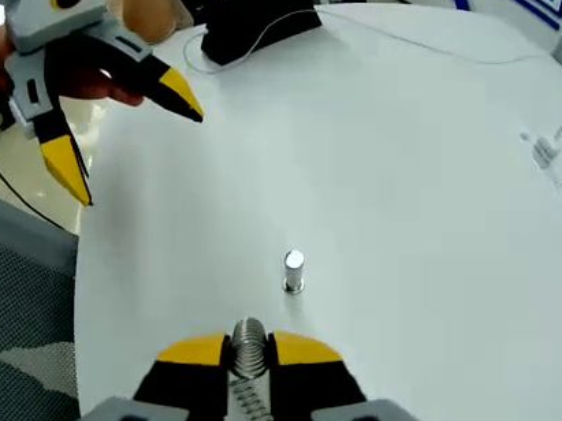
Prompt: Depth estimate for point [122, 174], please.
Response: 11.6 inches from the camera.

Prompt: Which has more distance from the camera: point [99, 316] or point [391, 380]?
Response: Point [99, 316] is the farther one.

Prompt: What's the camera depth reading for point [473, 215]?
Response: It's 9.7 inches away.

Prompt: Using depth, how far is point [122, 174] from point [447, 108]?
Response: Around 16.7 inches.

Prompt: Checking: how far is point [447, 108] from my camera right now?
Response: That's 12.9 inches.

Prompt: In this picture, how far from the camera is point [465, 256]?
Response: It's 8.9 inches away.

